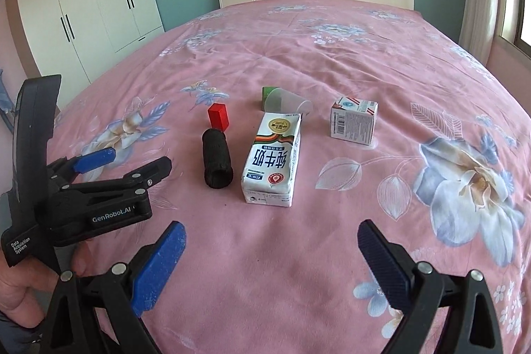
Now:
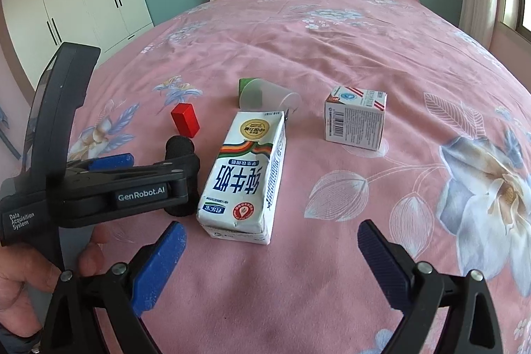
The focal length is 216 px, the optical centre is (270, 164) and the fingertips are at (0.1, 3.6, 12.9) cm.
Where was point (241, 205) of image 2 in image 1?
[274, 174]
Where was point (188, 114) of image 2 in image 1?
[222, 112]
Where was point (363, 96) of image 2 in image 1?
[359, 104]
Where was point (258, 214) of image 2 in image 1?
[286, 180]
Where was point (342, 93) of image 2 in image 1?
[343, 102]
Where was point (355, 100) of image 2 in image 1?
[353, 107]
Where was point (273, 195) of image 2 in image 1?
[293, 172]
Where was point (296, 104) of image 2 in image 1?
[309, 109]
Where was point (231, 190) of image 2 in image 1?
[266, 165]
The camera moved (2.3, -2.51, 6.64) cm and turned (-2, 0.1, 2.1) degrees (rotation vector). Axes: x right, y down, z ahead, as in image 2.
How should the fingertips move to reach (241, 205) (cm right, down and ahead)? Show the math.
Same point in image 1: (274, 174)
Lens distortion: small
Without the rotation = (274, 174) rotated by (2, -0.1, -2.1) degrees = (274, 166)
Disparity in y = 166 - 205 = -39 px
Pixels from centre = 166 - 164 = 2 px
Depth = (focal length × move down - pixels from centre × move ahead) / disparity = (216 × (-2.51) - 2 × 6.64) / (-39) = (-542.16 - 13.28) / (-39) = -555.44 / (-39) = 14.2 cm
Right of the camera = (x - centre x) × depth / focal length = (241 - 270) × 14.2 / 216 = -1.9 cm
Down from the camera = (y - centre y) × depth / focal length = (205 - 164) × 14.2 / 216 = 2.7 cm
From the fingertips = (right, down, depth) - fingertips = (-1.9, 2.7, 14.2) - (0.1, 3.6, 12.9) = (-2.0, -0.9, 1.3) cm
Between the fingers? maybe
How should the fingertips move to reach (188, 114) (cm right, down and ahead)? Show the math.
Same point in image 1: (222, 112)
Lens distortion: too large to triangulate
Depth by eye ≈ 23.7 cm
Right of the camera ≈ -9.7 cm
Down from the camera ≈ -5.9 cm
From the fingertips = (right, down, depth) - fingertips = (-9.7, -5.9, 23.7) - (0.1, 3.6, 12.9) = (-9.8, -9.5, 10.8) cm
Between the fingers? no
